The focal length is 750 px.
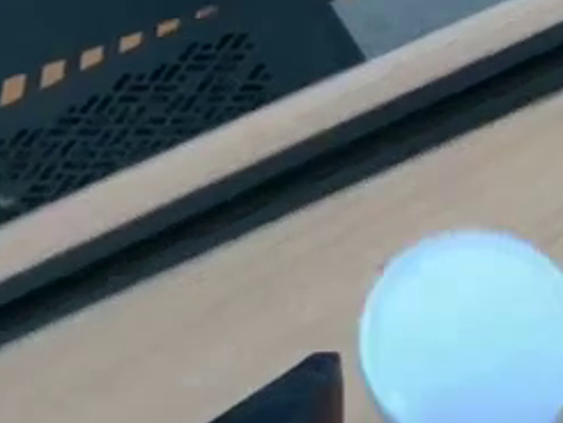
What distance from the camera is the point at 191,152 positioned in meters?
0.215

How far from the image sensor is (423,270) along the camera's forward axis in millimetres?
85

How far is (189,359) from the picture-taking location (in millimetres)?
148

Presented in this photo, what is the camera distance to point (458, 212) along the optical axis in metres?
0.150

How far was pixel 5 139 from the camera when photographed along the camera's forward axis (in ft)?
1.847

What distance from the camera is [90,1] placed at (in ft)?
4.116

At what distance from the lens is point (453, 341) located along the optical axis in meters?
0.080

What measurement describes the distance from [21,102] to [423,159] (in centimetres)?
47.0

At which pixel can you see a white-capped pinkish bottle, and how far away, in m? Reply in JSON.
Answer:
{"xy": [474, 345], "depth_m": 0.080}

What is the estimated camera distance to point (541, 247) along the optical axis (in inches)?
5.67

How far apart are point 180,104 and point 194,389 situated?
42.3 cm

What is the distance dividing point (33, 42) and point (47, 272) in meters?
1.122

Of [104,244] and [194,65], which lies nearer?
[104,244]

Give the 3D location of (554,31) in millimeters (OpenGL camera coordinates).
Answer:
(75, 50, -199)

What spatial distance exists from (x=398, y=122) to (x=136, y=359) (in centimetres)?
8.8

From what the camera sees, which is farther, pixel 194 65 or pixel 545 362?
pixel 194 65

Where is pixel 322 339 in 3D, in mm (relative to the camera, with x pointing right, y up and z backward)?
(8, -25, -145)

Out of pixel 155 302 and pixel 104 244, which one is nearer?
pixel 155 302
